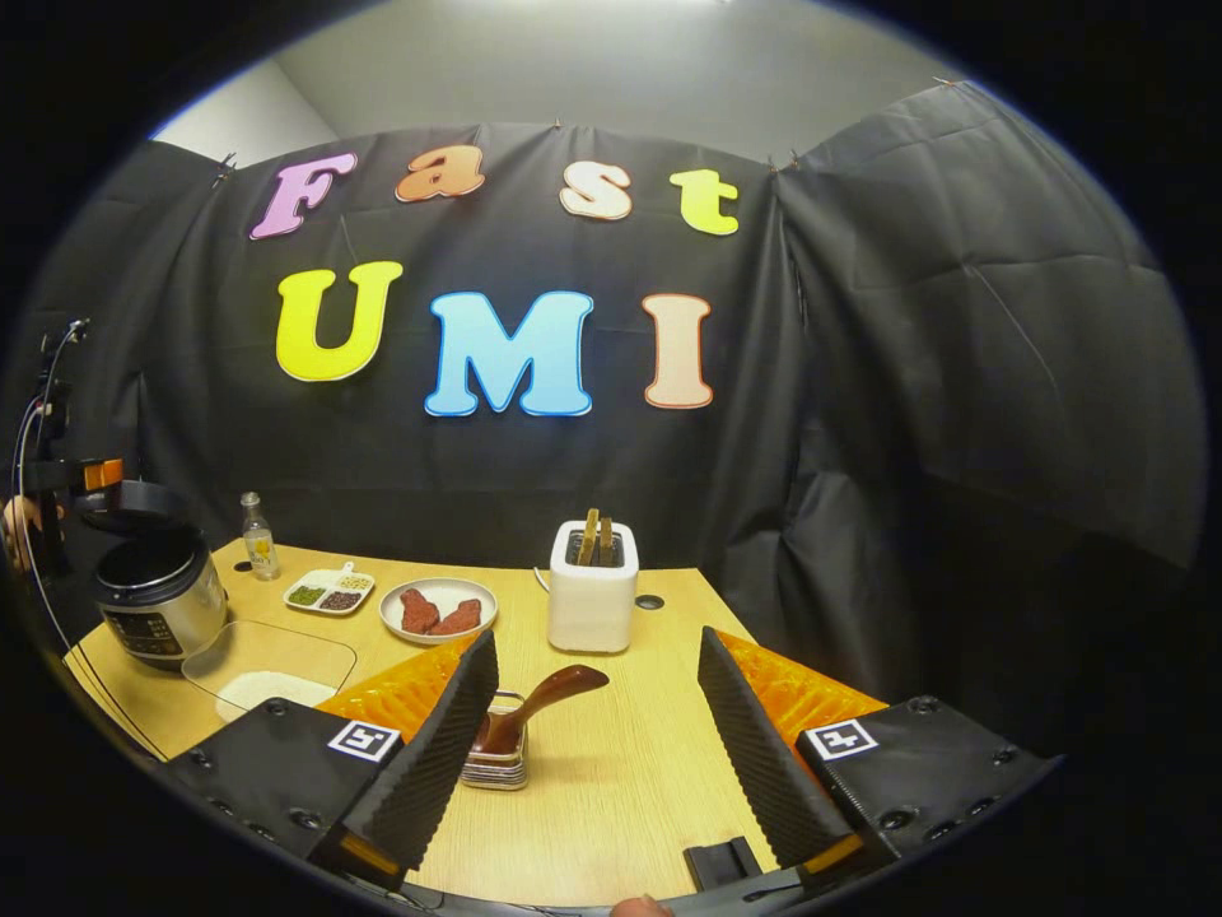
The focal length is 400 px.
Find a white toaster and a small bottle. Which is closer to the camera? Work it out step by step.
White toaster: at (592, 590), depth ≈ 49.9 cm
Small bottle: at (259, 536), depth ≈ 57.4 cm
Depths: 49.9 < 57.4
Closer: white toaster
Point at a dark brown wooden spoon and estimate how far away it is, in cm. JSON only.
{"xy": [502, 736], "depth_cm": 24.8}
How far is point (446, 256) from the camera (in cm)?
76.9
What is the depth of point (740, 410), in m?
0.92
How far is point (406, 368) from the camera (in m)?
0.80
